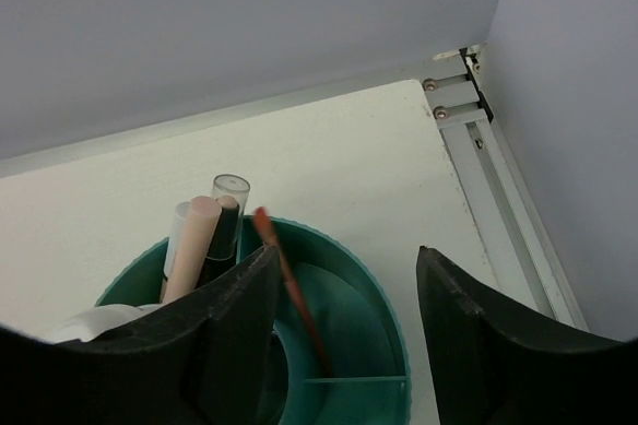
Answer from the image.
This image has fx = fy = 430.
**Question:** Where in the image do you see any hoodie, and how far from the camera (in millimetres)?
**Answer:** I can't spot any hoodie.

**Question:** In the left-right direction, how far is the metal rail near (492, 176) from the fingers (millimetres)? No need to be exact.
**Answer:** My estimate is 111 mm right.

